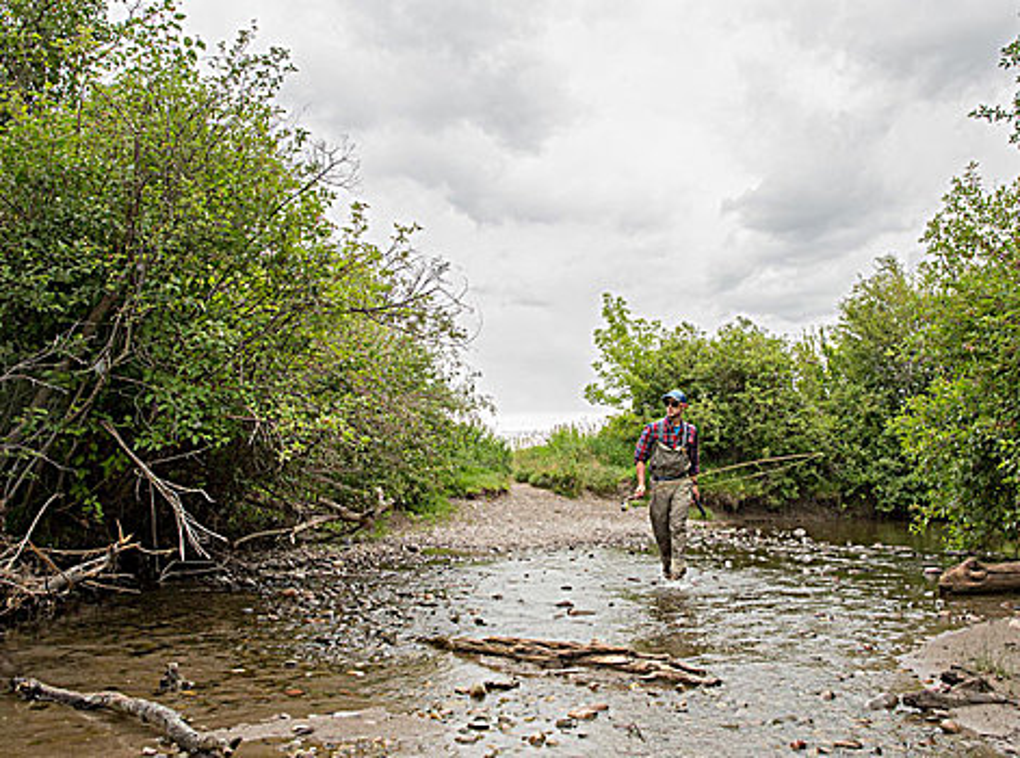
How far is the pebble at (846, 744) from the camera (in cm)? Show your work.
Endpoints: (832, 743), (863, 745)
Real span ≈ 20.9 cm
Apparent span = √((863 - 832)² + (745 - 743)²) = 31 px
Focal length ≈ 790 px
Distance from the camera = focal length · real span / apparent span = 790 · 20.9 / 31 = 532.6 cm
